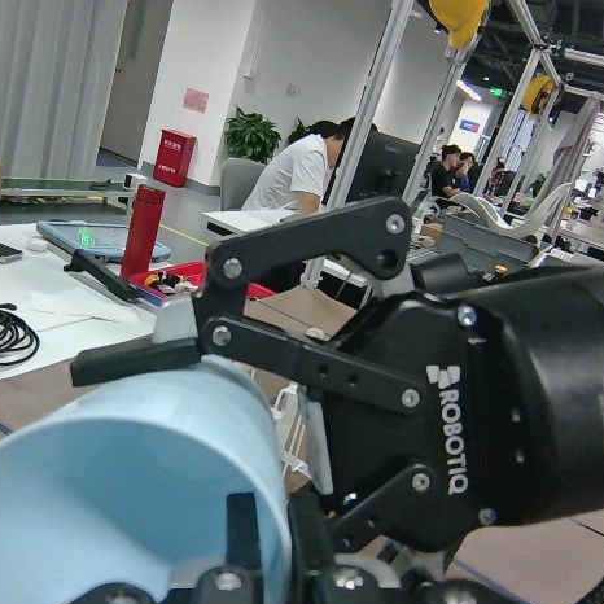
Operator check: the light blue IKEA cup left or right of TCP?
left
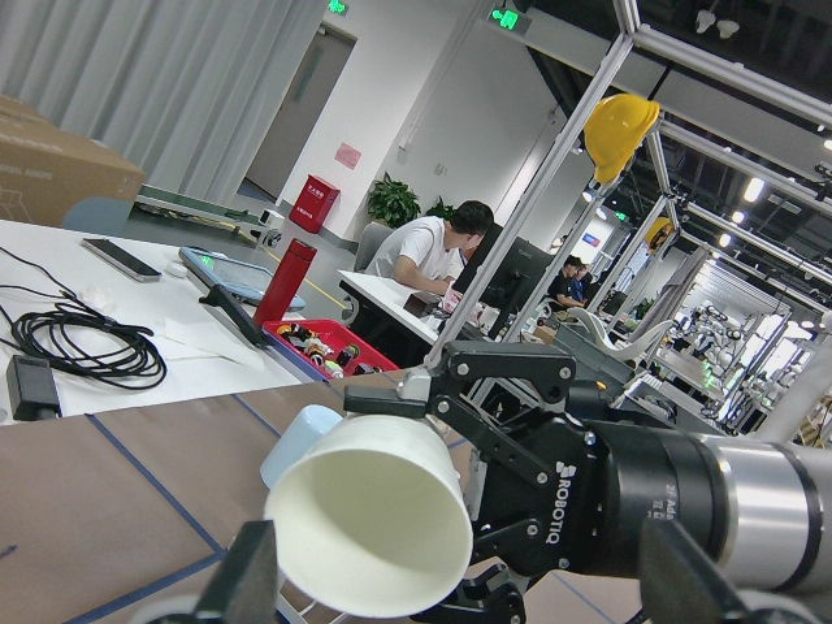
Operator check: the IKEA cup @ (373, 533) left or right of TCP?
left
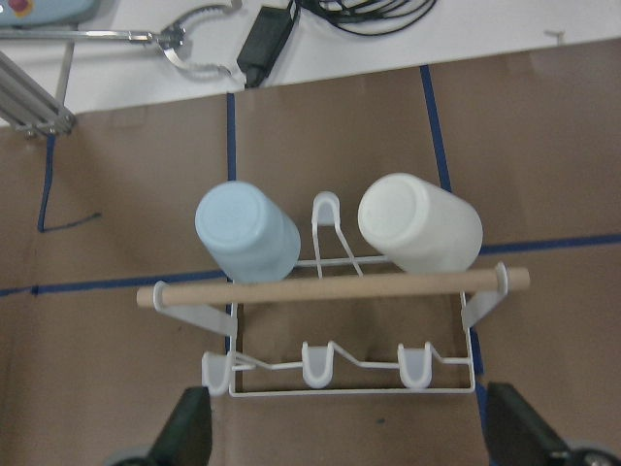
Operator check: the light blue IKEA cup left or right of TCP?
left
